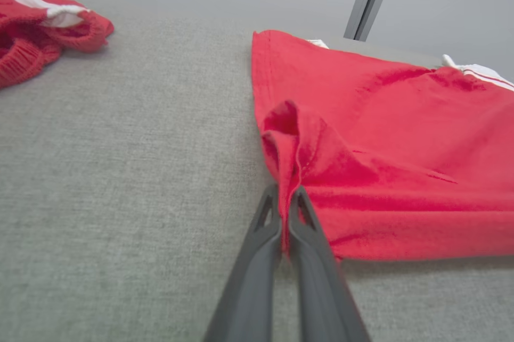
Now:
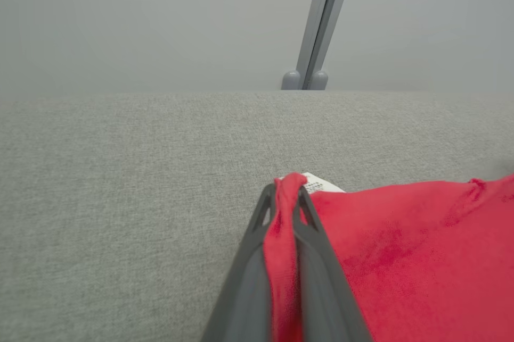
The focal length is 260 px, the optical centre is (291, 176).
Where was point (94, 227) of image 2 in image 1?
[204, 43]
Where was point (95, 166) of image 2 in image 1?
[204, 26]
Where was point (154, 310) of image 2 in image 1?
[233, 71]
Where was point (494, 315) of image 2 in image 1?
[439, 122]
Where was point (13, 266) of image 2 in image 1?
[163, 45]
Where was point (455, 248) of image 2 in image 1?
[424, 97]
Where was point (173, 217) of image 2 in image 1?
[247, 49]
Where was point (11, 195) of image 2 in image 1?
[160, 26]
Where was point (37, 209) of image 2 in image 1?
[174, 32]
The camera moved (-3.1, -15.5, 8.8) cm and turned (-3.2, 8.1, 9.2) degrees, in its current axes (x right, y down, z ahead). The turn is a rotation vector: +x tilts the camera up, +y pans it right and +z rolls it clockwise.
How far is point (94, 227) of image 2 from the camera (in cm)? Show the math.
Match in image 1: (204, 43)
Lens distortion: small
With the camera's turn undone = (204, 43) rotated by (3.2, -8.1, -9.2) degrees = (133, 35)
Disparity in y = 35 - 227 = -192 px
Pixels from centre = 35 - 176 = -141 px
Depth = (focal length * move down - pixels from centre * move ahead) / disparity = (260 * (-15.5) - (-141) * 8.8) / (-192) = (-4030 - (-1240.8)) / (-192) = -2789.2 / (-192) = 14.5 cm
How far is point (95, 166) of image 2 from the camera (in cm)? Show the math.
Match in image 1: (204, 26)
Lens distortion: small
With the camera's turn undone = (204, 26) rotated by (3.2, -8.1, -9.2) degrees = (130, 16)
Disparity in y = 16 - 166 = -150 px
Pixels from centre = 16 - 176 = -160 px
Depth = (focal length * move down - pixels from centre * move ahead) / disparity = (260 * (-15.5) - (-160) * 8.8) / (-150) = (-4030 - (-1408)) / (-150) = -2622 / (-150) = 17.5 cm
